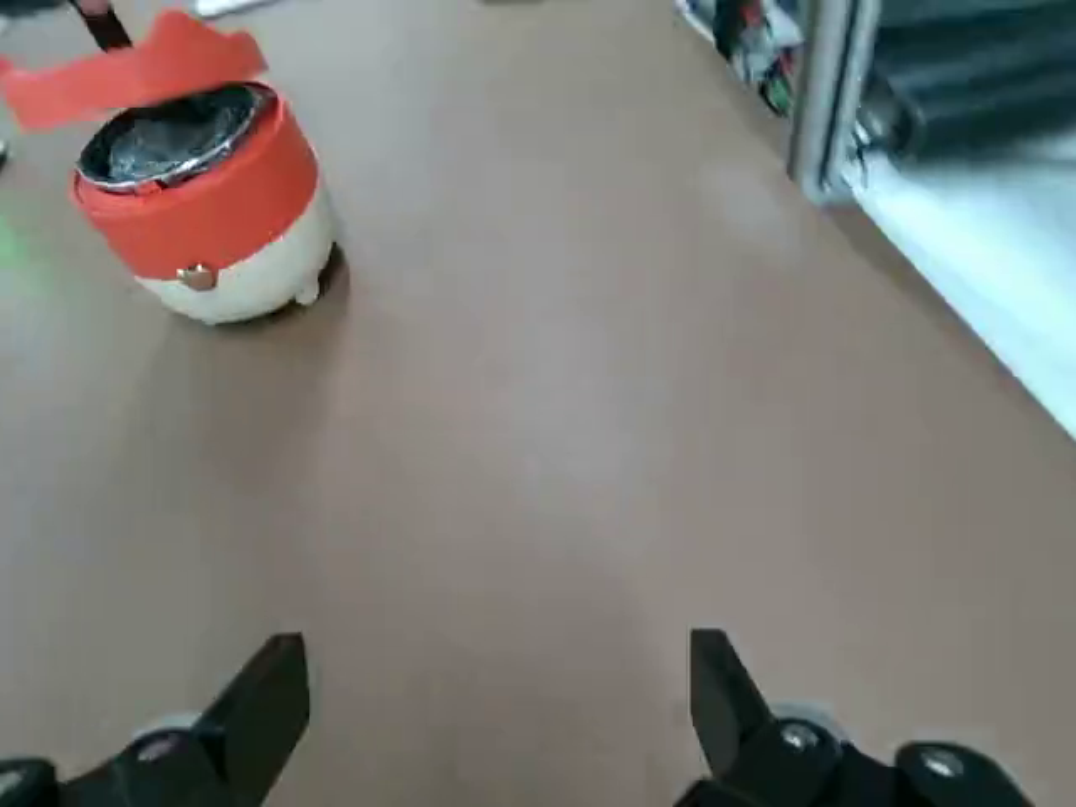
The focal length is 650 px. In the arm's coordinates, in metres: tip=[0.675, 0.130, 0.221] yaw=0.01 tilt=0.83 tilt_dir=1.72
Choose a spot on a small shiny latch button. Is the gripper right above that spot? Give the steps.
Small shiny latch button: pixel (199, 278)
Going straight down, the gripper lands at: (590, 795)
Offset right in the picture ~ -0.268 m
Offset up in the picture ~ 0.330 m
Picture right, in the arm's axes = (cos(yaw), sin(yaw)) = (cos(0.01), sin(0.01)) = (1.000, 0.010)
Picture up, in the arm's axes = (-sin(yaw), cos(yaw)) = (-0.010, 1.000)
Move = offset right * picture right + offset up * picture up = -0.268 * (1.000, 0.010) + 0.330 * (-0.010, 1.000) = (-0.271, 0.327) m
Goal = tip + move = (0.675, 0.130) + (-0.271, 0.327) = (0.404, 0.457) m
Length of the move = sqrt((-0.271)**2 + 0.327**2) = 0.425 m
Lined up (within 0.02 m)? 0.425 >= 0.02, so no
